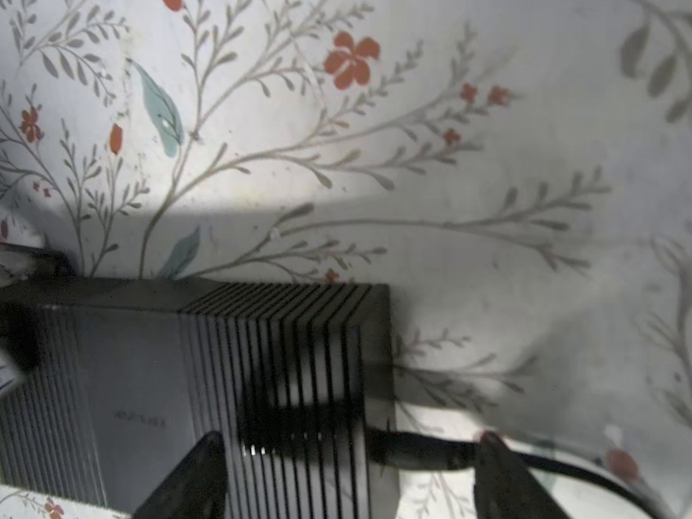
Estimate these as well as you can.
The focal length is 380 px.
### what is distance of the plug @ 414,454 to the camera
In centimetres, please. Return JSON.
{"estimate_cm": 10.8}

### what is distance of the spot at pixel 687,115 to the camera
In centimetres, please. Return JSON.
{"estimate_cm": 7.5}

### what is distance of the switch @ 144,374 to the camera
In centimetres, please. Return JSON.
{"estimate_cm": 11.3}

### what is distance of the spot at pixel 421,175 to the camera
In centimetres, please. Return JSON.
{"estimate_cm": 9.8}

### what is distance of the spot at pixel 120,505 to the camera
In centimetres, please. Return JSON.
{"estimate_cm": 12.9}

